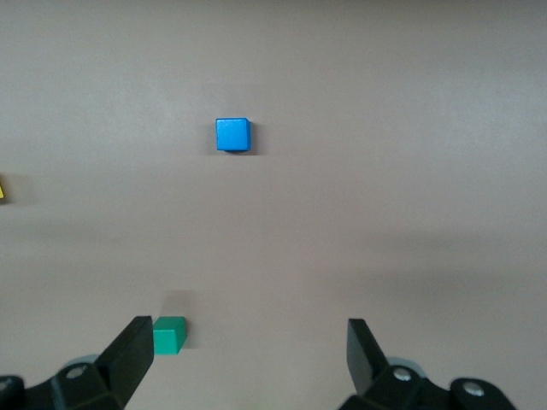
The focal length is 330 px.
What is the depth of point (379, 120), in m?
0.557
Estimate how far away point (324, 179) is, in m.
0.576
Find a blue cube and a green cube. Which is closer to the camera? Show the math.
Blue cube: at (233, 135), depth ≈ 52.1 cm
Green cube: at (169, 334), depth ≈ 57.8 cm
Compare the depths: 52.1 < 57.8
Answer: blue cube
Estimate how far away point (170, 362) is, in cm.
64.4
